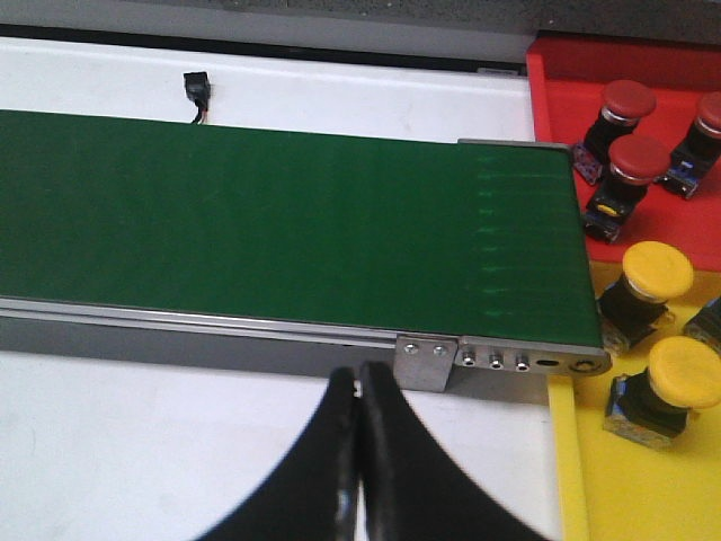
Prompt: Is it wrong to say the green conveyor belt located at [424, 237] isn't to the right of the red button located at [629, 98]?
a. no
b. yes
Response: a

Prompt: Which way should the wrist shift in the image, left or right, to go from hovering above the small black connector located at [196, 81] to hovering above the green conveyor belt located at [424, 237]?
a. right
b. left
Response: a

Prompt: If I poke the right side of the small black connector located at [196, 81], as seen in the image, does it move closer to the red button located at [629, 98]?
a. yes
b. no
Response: b

